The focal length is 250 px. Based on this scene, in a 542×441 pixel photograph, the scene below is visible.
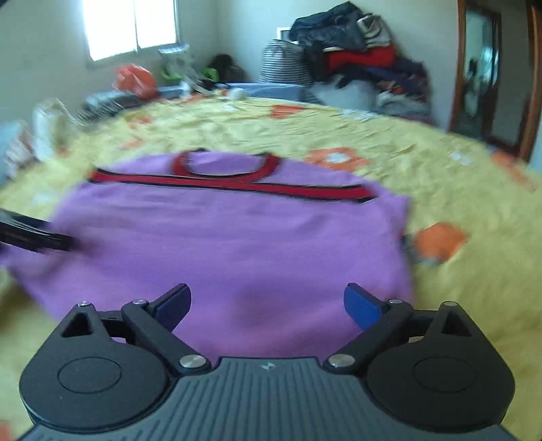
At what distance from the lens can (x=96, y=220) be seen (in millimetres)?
262

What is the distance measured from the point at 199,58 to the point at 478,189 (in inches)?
118.95

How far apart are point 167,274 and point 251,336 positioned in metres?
0.089

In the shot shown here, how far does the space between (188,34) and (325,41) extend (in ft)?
5.422

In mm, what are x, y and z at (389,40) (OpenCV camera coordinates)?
(880, -1358, 1309)

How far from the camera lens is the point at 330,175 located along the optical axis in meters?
0.307

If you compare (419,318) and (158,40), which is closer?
(419,318)

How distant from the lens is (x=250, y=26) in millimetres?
2164

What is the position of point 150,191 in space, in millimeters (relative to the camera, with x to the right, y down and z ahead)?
(-151, -46, 298)

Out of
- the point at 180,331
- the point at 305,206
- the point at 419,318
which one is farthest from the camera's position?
the point at 305,206

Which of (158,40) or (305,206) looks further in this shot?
(158,40)

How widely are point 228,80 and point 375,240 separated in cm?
278.7

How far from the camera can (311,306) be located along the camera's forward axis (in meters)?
0.166

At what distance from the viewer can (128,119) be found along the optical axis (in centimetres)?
66.3

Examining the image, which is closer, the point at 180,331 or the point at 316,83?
the point at 180,331

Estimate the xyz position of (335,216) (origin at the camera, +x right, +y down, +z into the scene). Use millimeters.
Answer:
(64, -11, 236)

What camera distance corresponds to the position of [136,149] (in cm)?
45.5

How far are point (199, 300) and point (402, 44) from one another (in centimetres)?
235.6

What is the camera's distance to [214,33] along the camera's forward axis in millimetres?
2366

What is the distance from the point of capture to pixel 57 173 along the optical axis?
42.7 centimetres

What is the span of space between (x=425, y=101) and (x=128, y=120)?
78.25 inches

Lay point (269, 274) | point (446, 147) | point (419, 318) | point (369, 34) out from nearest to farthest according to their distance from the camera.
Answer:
point (419, 318) → point (269, 274) → point (446, 147) → point (369, 34)

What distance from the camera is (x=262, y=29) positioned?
2126mm
